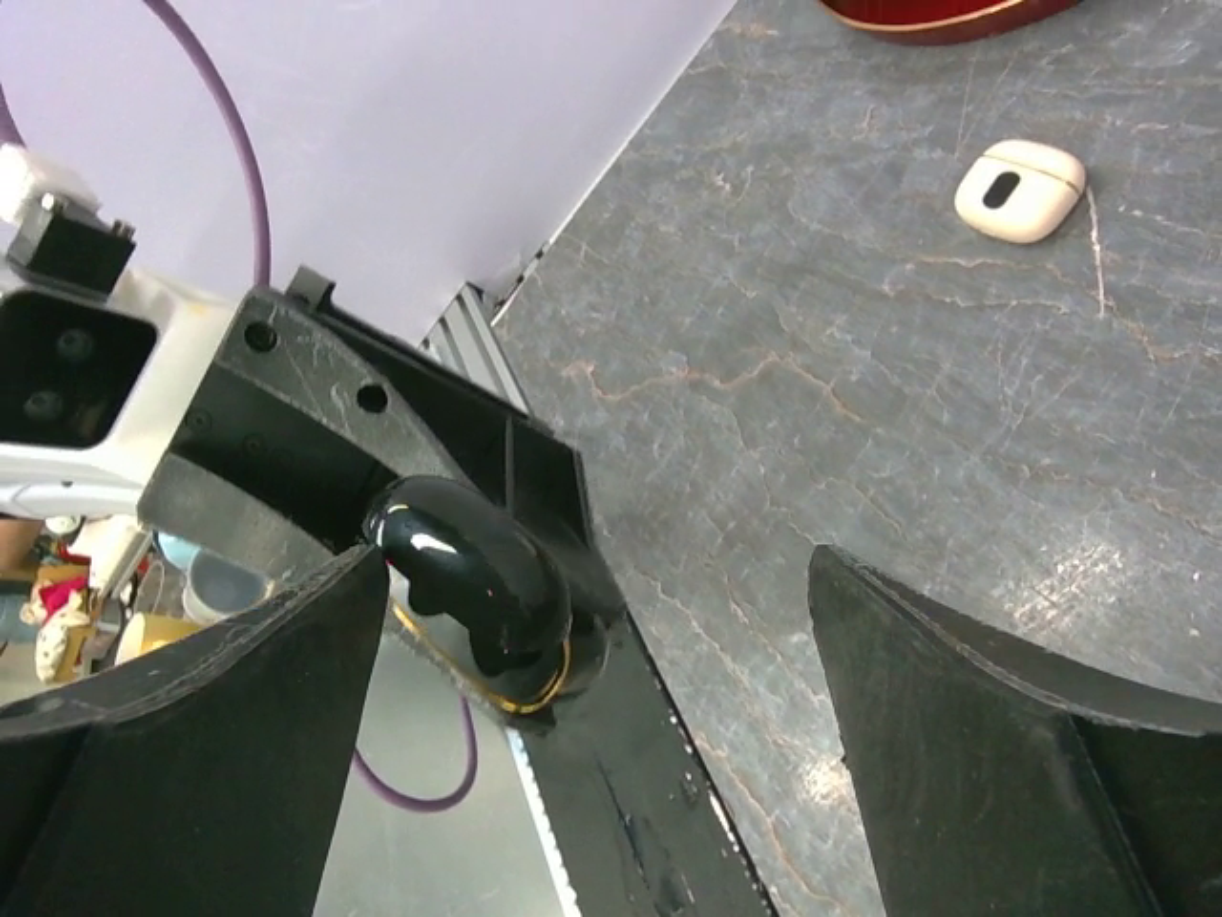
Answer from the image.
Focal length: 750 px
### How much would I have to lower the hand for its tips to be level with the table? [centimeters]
24.7 cm

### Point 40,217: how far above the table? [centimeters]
34.3 cm

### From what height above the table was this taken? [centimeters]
35.2 cm

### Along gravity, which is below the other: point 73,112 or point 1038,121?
point 1038,121

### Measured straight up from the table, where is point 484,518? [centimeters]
26.8 cm

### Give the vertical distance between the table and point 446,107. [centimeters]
11.3 cm

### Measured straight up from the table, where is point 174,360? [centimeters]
30.4 cm

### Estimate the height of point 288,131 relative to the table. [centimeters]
20.6 cm

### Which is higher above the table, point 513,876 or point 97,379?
point 97,379

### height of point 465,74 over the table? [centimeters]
11.5 cm

